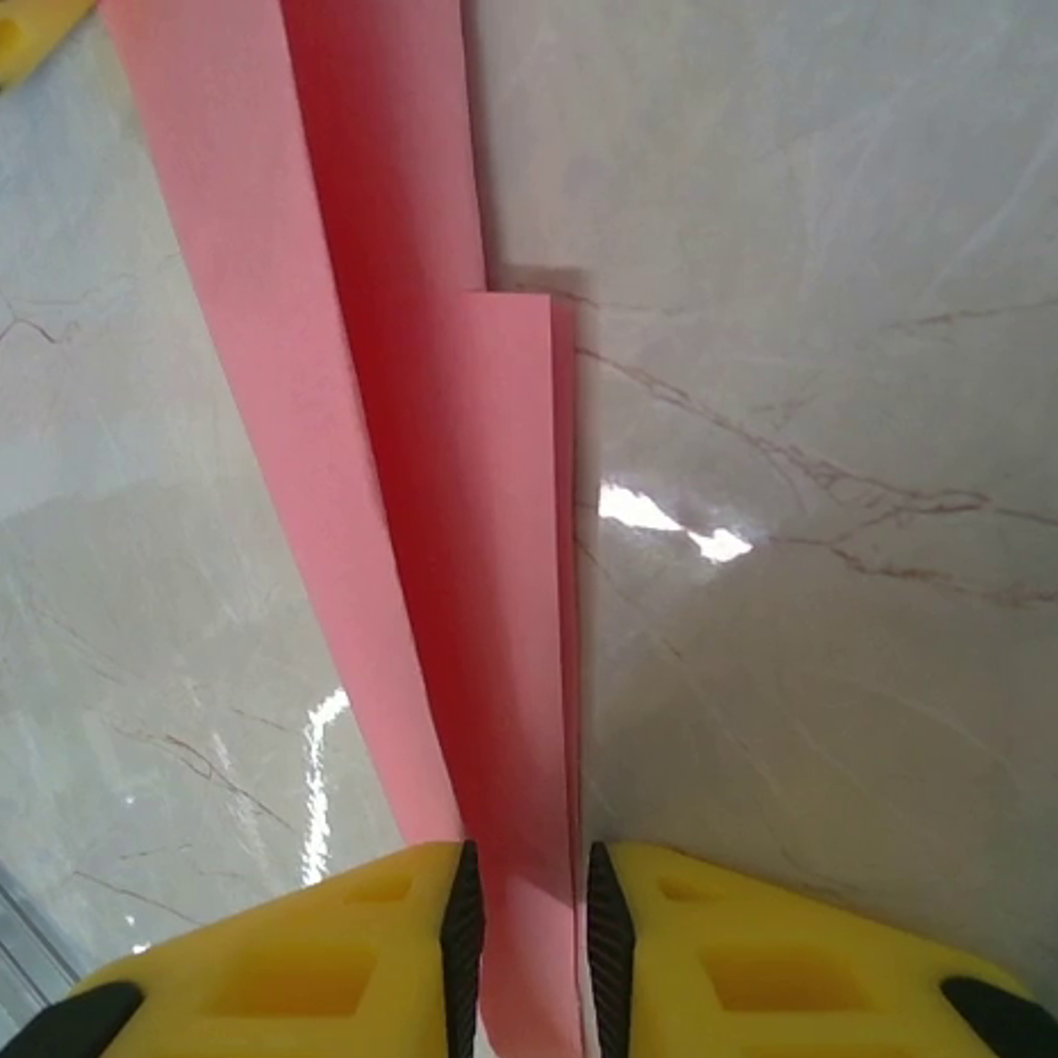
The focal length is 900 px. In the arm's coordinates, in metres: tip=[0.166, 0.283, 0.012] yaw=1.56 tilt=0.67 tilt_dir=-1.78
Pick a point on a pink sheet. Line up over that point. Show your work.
Pink sheet: at (458, 376)
Going straight down, the gripper lands at: (551, 872)
Error right in the picture ≈ -0.009 m
Error up in the picture ≈ 0.052 m
Picture right, in the arm's axes = (cos(yaw), sin(yaw)) = (cos(1.56), sin(1.56)) = (0.011, 1.000)
Picture up, in the arm's axes = (-sin(yaw), cos(yaw)) = (-1.000, 0.011)
Move = error right × picture right + error up × picture up = -0.009 × (0.011, 1.000) + 0.052 × (-1.000, 0.011) = (-0.052, -0.008) m
Target = tip + move = (0.166, 0.283) + (-0.052, -0.008) = (0.114, 0.275) m
Distance to move = √((-0.052)² + (-0.008)²) = 0.053 m
Lined up before moving (within 0.02 m)? 0.053 ≥ 0.02, so no
